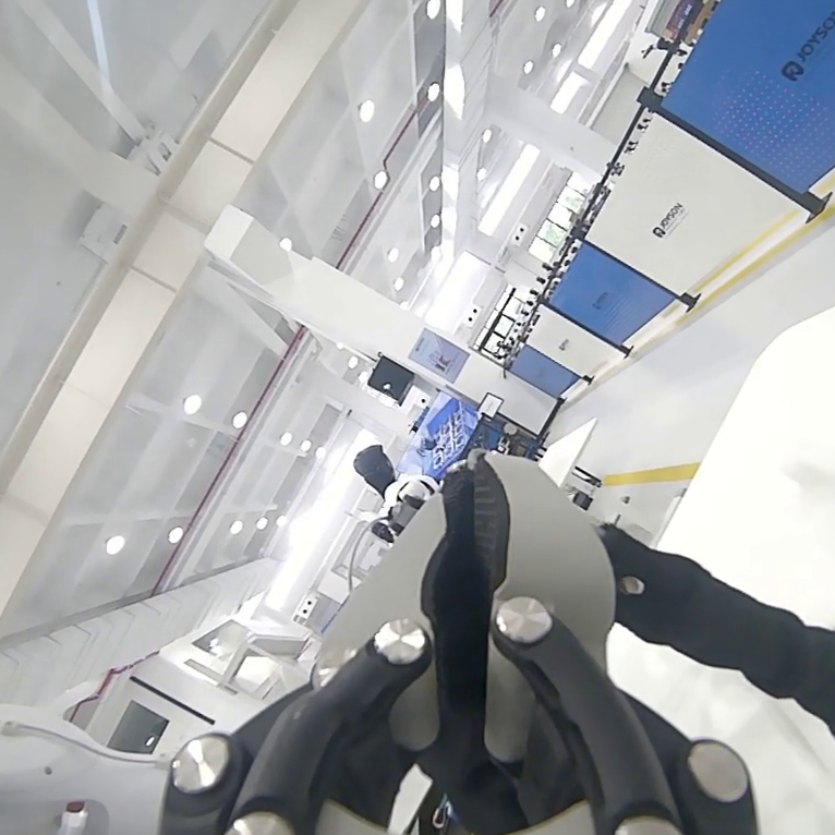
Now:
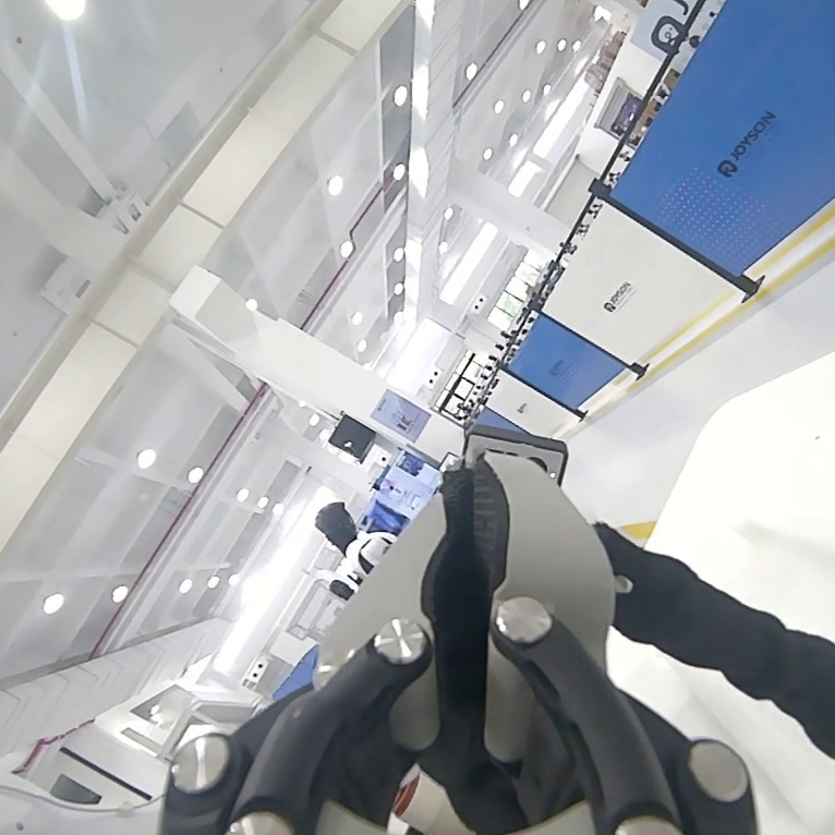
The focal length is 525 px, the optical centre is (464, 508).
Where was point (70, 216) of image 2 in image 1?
[102, 159]
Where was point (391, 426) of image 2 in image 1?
[430, 367]
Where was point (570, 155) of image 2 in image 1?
[619, 64]
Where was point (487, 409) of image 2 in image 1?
[528, 347]
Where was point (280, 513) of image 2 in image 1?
[323, 457]
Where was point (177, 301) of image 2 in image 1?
[211, 243]
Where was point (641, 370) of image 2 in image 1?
[691, 301]
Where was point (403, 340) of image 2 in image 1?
[441, 276]
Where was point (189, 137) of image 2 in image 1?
[214, 68]
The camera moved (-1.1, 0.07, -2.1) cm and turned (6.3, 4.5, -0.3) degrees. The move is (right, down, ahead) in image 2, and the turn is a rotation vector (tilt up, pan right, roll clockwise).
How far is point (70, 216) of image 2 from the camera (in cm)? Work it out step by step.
In image 1: (102, 159)
Lens distortion: too large to triangulate
Depth ≈ 348.5 cm
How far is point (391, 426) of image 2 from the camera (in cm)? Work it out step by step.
In image 1: (430, 367)
Lens distortion: small
Corrected for the turn = (430, 367) rotated by (-6.3, -4.5, 0.3) degrees = (390, 426)
Shift in x = 390 − 391 = -1 px, too small to triangulate
Depth ≈ 520.1 cm
